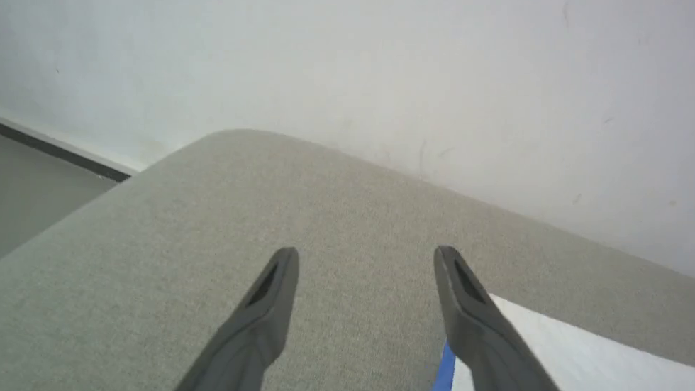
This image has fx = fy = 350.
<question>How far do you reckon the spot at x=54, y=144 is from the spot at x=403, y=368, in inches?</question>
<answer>41.3 in</answer>
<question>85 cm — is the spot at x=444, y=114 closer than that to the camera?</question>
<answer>yes</answer>
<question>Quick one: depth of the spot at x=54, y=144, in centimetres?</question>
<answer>91.1 cm</answer>
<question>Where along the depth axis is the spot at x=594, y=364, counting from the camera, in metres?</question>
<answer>0.235 m</answer>
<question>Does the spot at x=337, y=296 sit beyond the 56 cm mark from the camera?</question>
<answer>no</answer>
